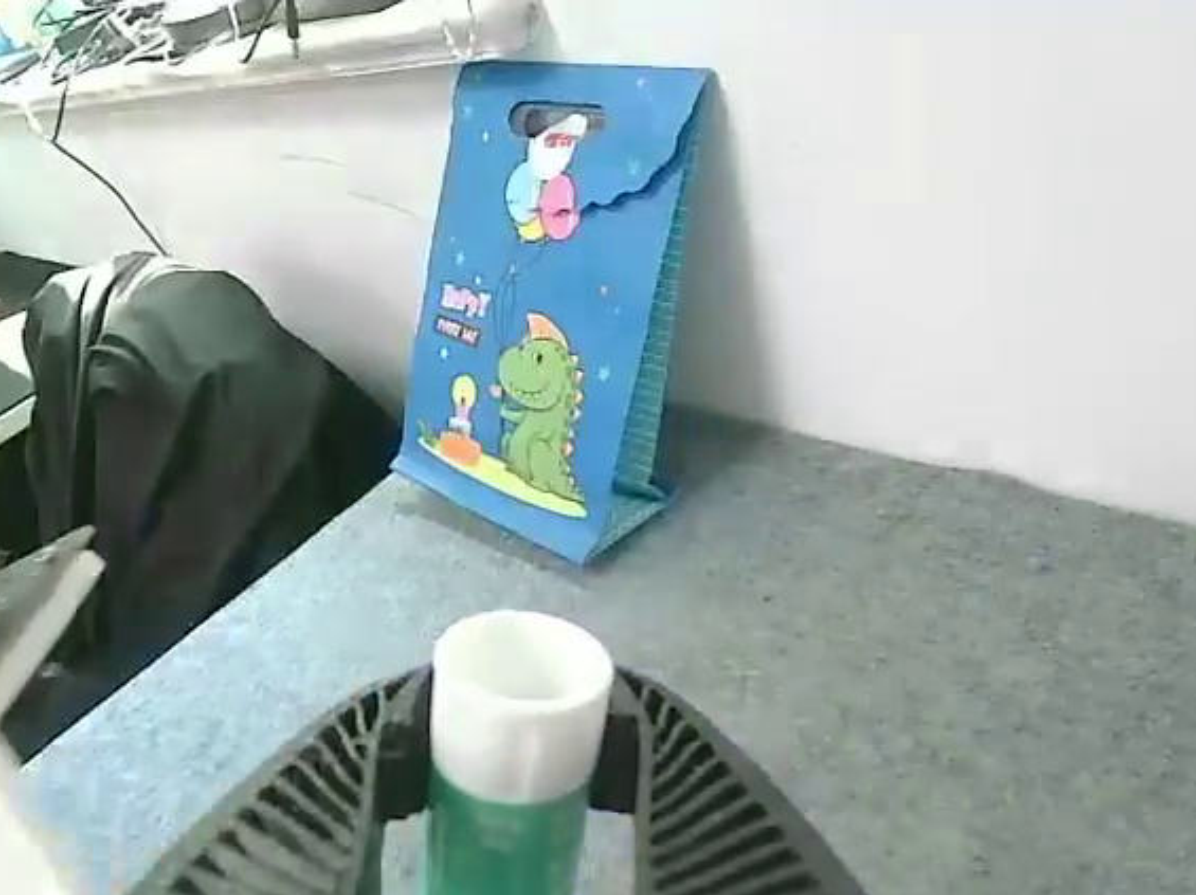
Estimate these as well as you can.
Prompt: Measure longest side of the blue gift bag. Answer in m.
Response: 0.268 meters

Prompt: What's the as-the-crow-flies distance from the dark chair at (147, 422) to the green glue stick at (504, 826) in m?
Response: 0.731 meters

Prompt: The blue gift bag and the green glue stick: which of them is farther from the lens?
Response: the blue gift bag

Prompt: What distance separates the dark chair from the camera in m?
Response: 0.759 meters

